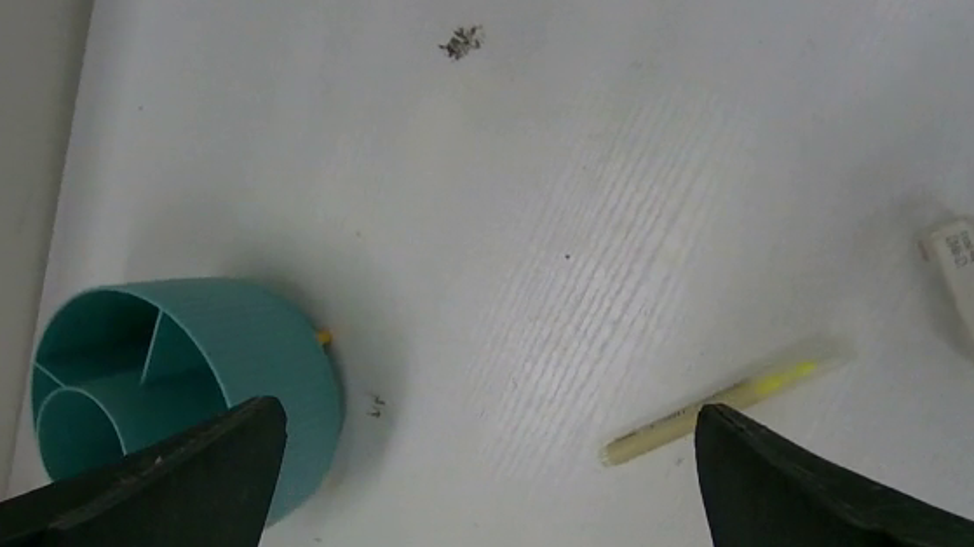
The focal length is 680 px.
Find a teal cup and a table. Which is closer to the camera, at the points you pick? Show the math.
Teal cup: pixel (185, 380), depth ≈ 36.1 cm
Table: pixel (659, 171), depth ≈ 30.4 cm
Depths: 30.4 < 36.1
Answer: table
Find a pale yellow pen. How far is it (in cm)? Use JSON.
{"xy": [661, 432], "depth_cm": 32.1}
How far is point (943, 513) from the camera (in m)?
0.09
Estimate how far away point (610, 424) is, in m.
0.33
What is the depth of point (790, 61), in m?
0.28
